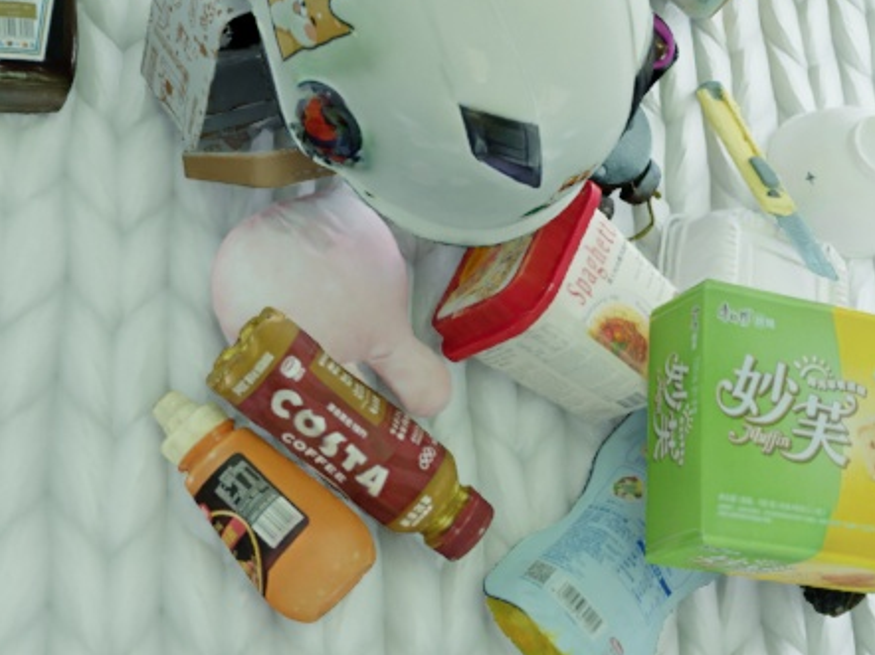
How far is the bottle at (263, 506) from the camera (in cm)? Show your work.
Opposite edges: (156, 402), (348, 595)
Physical size across the view ~ 15.0 cm
Size in pixels = sqrt((348 - 156)**2 + (595 - 402)**2) = 272 px
Focal length ~ 1820 px
Depth = focal length * physical size / size in pixels = 1820 * 15.0 / 272 = 100.4 cm
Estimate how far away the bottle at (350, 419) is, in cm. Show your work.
Opposite edges: (234, 342), (479, 542)
Physical size across the view ~ 17.6 cm
Size in pixels = sqrt((479 - 234)**2 + (542 - 342)**2) = 316 px
Depth = focal length * physical size / size in pixels = 1820 * 17.6 / 316 = 101.4 cm
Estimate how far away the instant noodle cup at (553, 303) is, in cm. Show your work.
Opposite edges: (435, 306), (645, 400)
Physical size across the view ~ 14.1 cm
Size in pixels = sqrt((645 - 435)**2 + (400 - 306)**2) = 230 px
Depth = focal length * physical size / size in pixels = 1820 * 14.1 / 230 = 111.6 cm
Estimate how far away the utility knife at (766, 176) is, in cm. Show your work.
Opposite edges: (701, 82), (827, 280)
Physical size across the view ~ 15.9 cm
Size in pixels = sqrt((827 - 701)**2 + (280 - 82)**2) = 235 px
Depth = focal length * physical size / size in pixels = 1820 * 15.9 / 235 = 123.1 cm
